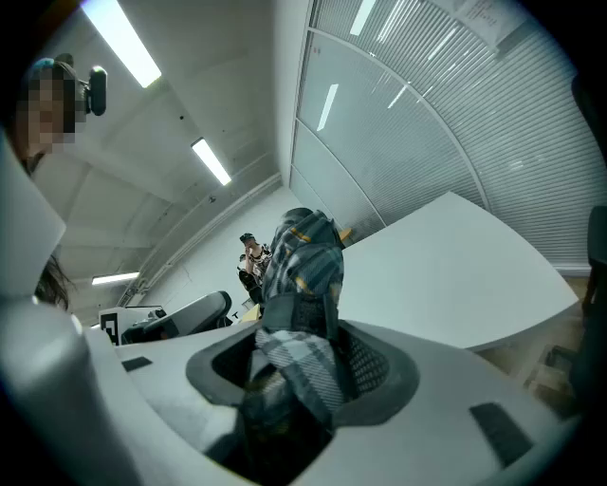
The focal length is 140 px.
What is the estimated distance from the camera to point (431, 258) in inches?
15.48

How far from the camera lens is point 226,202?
127.63 inches

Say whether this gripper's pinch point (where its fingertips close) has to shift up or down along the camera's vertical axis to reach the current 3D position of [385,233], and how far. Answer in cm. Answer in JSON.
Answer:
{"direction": "up", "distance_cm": 13.3}

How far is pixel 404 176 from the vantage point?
0.944 meters

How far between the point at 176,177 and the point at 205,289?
2.580 metres

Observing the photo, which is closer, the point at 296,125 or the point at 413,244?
the point at 413,244

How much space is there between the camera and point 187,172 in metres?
2.078

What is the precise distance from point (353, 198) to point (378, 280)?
4.663 feet

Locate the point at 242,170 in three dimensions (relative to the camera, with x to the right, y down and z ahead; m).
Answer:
(-1.203, -1.456, 2.471)

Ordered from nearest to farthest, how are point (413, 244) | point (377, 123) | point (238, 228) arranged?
point (413, 244) → point (377, 123) → point (238, 228)

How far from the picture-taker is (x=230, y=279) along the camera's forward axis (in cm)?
311.5

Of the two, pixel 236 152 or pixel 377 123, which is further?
pixel 236 152

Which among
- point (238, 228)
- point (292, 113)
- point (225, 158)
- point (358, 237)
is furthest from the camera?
point (238, 228)

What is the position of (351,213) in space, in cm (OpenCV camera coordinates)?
(66.0, -45.7, 194.2)

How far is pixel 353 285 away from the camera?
639mm

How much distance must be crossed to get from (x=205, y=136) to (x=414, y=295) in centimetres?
311.4

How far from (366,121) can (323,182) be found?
45.50 inches

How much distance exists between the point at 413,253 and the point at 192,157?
3217 mm

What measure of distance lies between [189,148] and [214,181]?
41.90 inches

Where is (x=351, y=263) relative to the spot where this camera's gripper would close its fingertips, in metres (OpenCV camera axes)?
(0.308, 0.062, 0.786)

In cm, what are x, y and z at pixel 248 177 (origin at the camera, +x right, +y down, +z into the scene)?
(-135.2, -161.7, 312.5)

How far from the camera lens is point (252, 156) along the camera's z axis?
289.5 cm

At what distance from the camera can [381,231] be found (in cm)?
102.0

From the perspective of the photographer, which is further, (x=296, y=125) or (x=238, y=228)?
(x=238, y=228)

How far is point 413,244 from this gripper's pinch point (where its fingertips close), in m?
0.668

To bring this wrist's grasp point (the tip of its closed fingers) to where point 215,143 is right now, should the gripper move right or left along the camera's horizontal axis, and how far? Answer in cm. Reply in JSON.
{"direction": "left", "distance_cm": 159.3}

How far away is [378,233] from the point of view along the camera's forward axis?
1027 millimetres
